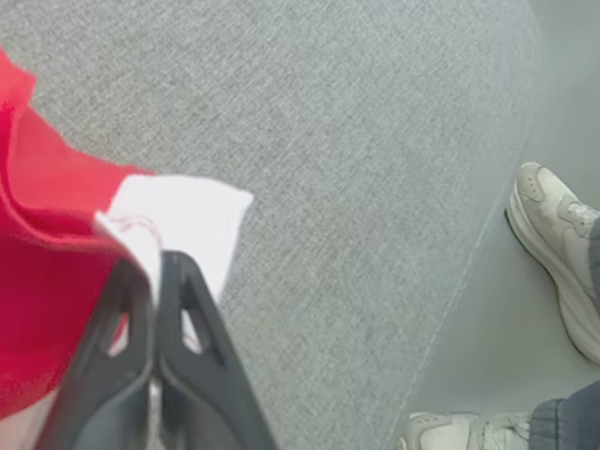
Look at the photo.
Query: Can you measure pixel <357, 391> to pixel <290, 108>? (Unit: inches) Number only.
Result: 3.9
Query: Can you measure the white cuff at <187, 225> to pixel <358, 166>? (Unit: inches) Number only.
Result: 5.7
Query: Can you measure pixel <91, 380> to pixel <530, 53>? (Unit: inches) Number only.
Result: 15.0
Query: Can you measure pixel <441, 275> to pixel <454, 90>? (Unit: inches) Number only.
Result: 3.7
Query: camera to pixel <290, 108> longer than camera to the white cuff at <187, 225>?
Result: Yes.
Query: Looking at this photo, would you say pixel <530, 53> is nearer to the camera than pixel <91, 380>?
Result: No.
